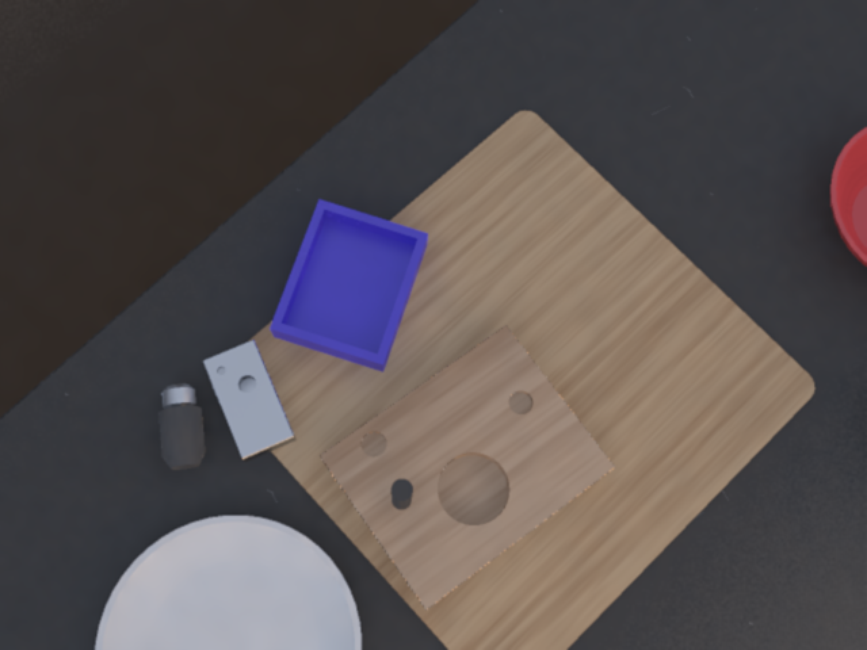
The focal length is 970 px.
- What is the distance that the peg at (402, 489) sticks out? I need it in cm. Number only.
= 5.1
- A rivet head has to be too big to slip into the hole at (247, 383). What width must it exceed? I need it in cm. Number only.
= 1.0
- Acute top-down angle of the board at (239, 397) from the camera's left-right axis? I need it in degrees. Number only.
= 66
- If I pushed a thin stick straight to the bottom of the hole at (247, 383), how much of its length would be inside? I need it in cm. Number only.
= 0.8
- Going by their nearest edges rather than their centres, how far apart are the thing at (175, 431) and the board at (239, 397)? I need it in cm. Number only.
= 1.0
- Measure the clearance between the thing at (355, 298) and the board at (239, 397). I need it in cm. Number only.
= 1.1
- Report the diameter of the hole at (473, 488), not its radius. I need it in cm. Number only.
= 4.0
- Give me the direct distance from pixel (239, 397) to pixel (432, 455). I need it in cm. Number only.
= 11.4
